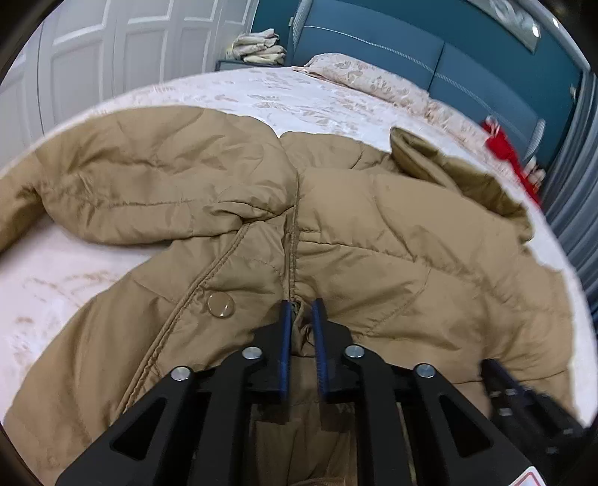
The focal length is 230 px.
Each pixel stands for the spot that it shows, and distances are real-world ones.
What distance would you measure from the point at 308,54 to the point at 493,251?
1570mm

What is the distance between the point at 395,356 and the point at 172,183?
7.33 inches

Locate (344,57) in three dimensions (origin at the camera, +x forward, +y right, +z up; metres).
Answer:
(0.875, 0.228, 1.003)

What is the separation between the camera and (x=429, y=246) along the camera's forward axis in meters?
0.127

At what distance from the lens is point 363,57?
100.4 centimetres

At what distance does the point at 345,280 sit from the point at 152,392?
0.339ft

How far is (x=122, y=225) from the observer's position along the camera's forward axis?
0.124 meters

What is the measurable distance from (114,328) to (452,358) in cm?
18.6

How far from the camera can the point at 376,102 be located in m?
0.778

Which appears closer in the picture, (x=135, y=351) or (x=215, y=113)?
(x=135, y=351)

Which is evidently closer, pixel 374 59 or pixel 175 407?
pixel 175 407

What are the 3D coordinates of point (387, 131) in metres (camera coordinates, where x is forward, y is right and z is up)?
(0.482, 0.210, 0.291)

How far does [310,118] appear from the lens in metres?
0.383

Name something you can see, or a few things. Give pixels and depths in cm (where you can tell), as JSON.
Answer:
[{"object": "teal headboard", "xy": [467, 67]}, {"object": "tan quilted puffer jacket", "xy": [373, 232], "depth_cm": 13.3}, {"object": "sleeve", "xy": [130, 186], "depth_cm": 13.7}, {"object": "pale floral cover", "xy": [261, 97], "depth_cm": 42.5}, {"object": "round snap button", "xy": [221, 305], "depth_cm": 11.2}]

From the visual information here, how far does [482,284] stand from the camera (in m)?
0.119

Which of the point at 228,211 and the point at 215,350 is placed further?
the point at 228,211

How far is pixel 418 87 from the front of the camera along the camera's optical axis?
919mm

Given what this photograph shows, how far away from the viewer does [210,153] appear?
0.566ft
